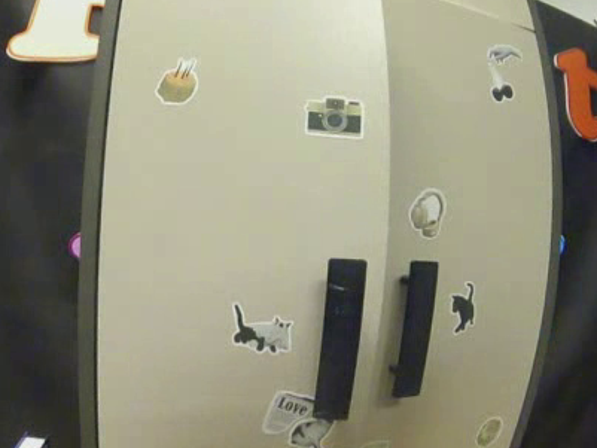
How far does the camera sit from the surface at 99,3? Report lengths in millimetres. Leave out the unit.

689

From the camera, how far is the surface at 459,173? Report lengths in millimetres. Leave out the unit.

426

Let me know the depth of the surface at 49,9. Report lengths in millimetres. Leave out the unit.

669

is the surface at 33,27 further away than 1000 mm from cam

No.

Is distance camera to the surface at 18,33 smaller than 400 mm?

No.

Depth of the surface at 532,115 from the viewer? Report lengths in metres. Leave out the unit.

0.451

